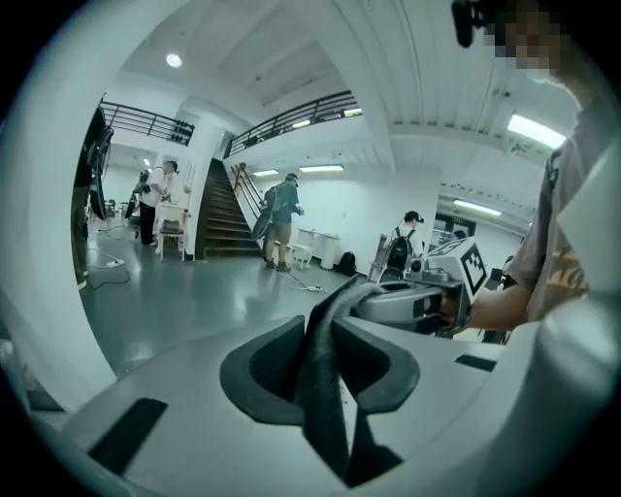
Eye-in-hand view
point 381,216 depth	2.89m
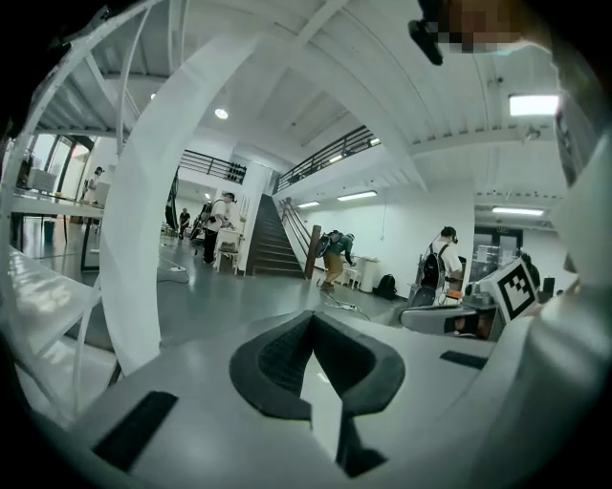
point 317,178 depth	3.65m
